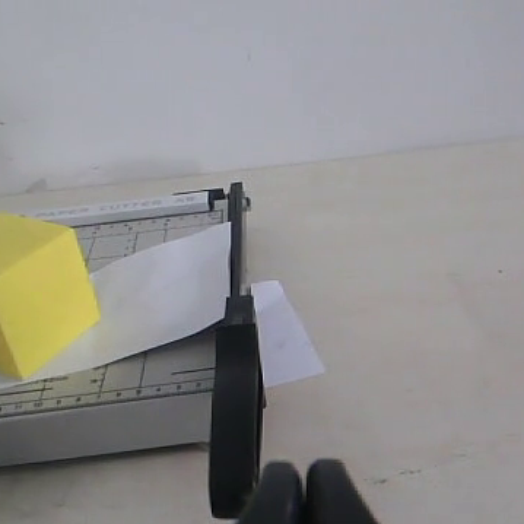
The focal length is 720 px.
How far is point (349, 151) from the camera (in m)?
0.673
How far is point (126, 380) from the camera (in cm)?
37.6
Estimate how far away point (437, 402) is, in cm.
39.5
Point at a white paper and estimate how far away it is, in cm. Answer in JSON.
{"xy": [158, 292], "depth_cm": 43.7}
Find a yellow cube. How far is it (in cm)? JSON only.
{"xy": [6, 292], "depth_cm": 36.1}
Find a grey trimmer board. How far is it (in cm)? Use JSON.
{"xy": [35, 424], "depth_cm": 36.2}
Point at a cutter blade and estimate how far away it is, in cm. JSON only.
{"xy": [235, 396], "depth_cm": 30.3}
